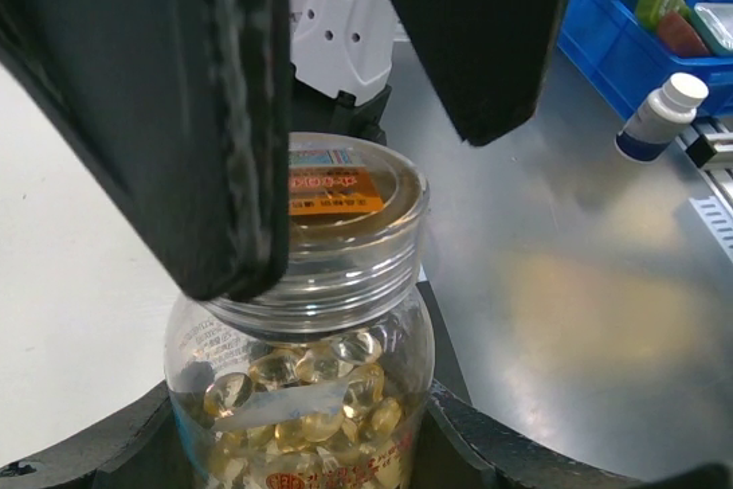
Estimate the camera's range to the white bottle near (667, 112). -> 54.9 centimetres
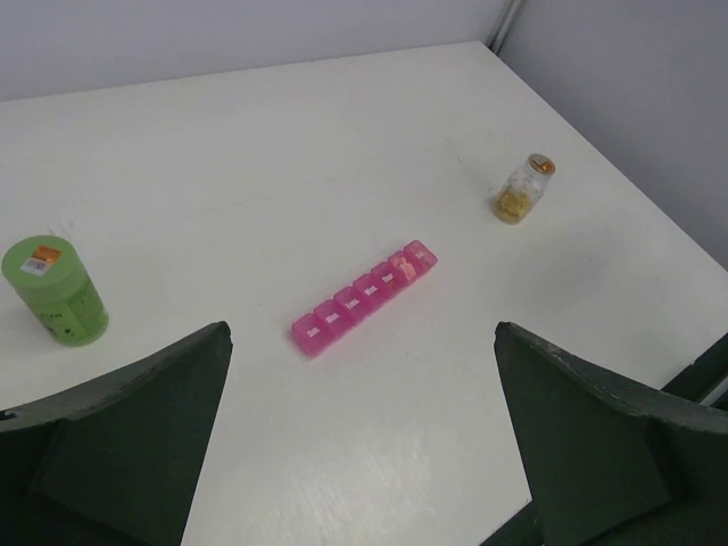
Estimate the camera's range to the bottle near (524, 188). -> 58.6 centimetres
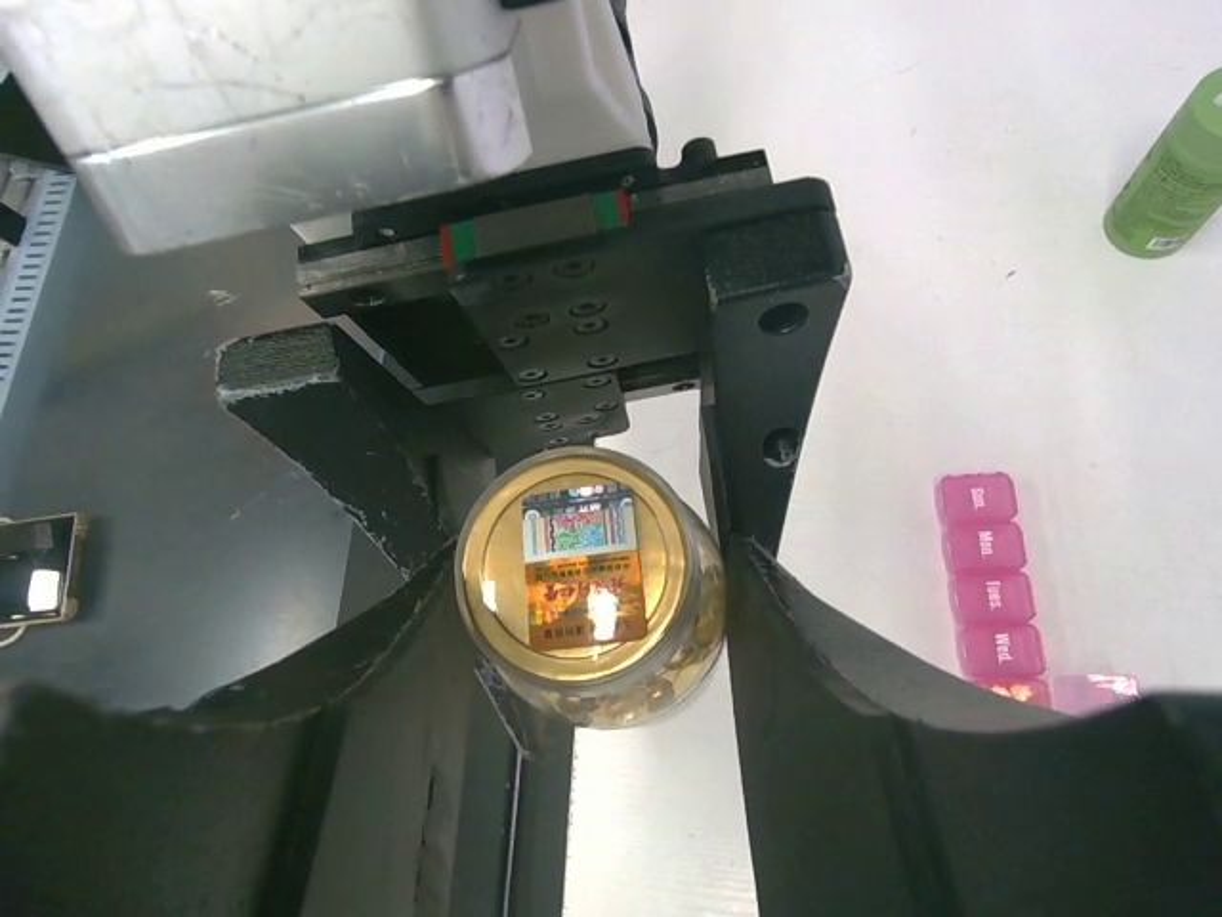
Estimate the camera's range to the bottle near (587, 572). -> 12.8 centimetres
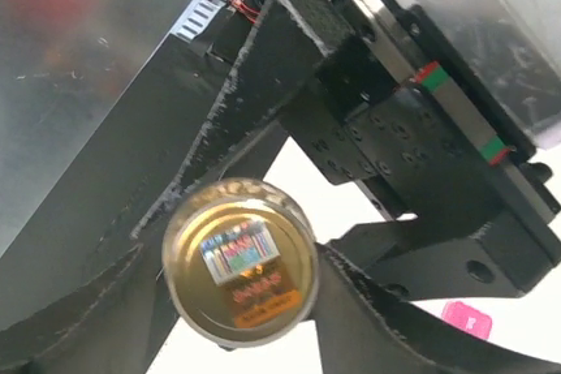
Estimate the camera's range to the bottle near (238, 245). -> 13.2 centimetres
